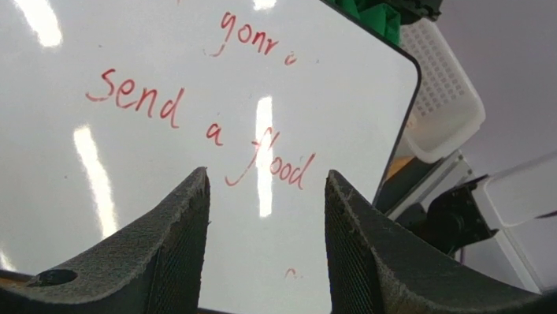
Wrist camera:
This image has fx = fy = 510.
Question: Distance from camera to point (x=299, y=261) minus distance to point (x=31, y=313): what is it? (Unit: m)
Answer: ~0.459m

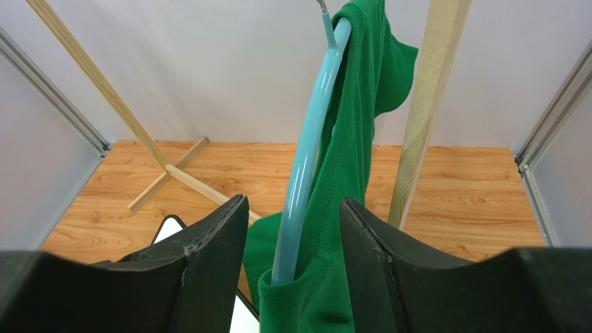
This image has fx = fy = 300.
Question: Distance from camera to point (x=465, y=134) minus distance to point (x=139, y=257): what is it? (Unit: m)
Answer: ~0.618m

